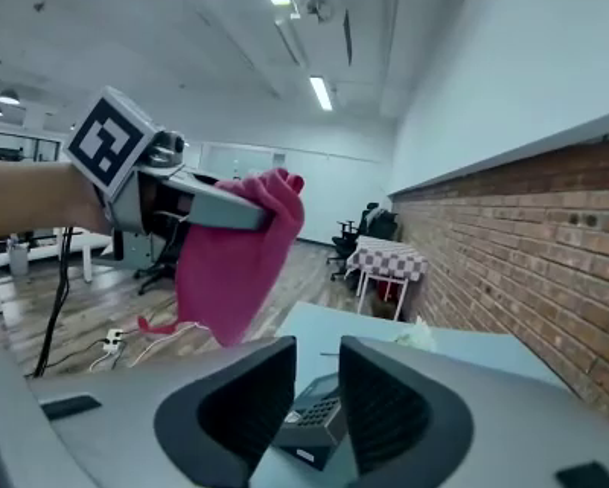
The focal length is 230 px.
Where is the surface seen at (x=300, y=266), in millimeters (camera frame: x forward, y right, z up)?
(3568, -61, -345)

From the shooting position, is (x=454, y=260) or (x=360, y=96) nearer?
(x=454, y=260)

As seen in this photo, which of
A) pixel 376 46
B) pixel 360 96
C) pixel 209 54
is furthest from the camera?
pixel 360 96

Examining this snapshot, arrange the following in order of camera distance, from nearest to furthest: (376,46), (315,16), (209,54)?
(315,16)
(376,46)
(209,54)

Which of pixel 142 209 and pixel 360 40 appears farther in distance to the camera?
pixel 360 40

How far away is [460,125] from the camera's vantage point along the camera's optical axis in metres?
1.055

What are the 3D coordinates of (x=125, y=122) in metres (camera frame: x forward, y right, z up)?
(0.135, -0.137, 0.086)

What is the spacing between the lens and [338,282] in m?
3.063

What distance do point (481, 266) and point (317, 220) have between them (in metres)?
4.127

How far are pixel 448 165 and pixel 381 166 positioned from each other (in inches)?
136.35

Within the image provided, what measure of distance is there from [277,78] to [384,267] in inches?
155.14

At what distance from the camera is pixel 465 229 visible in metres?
1.188

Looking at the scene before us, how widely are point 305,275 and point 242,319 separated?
9.849 ft

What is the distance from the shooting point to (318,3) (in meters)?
1.399

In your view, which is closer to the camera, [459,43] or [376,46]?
[459,43]

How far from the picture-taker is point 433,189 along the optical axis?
1905 millimetres

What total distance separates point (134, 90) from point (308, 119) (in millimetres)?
4507

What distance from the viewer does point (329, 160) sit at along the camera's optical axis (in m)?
4.680

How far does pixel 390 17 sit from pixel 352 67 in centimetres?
121.7

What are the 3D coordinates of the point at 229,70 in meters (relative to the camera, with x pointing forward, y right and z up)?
(3.523, -1.486, 3.197)

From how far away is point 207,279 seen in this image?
21.3cm

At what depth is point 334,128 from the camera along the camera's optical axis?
176.85 inches

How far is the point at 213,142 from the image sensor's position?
512.7 centimetres
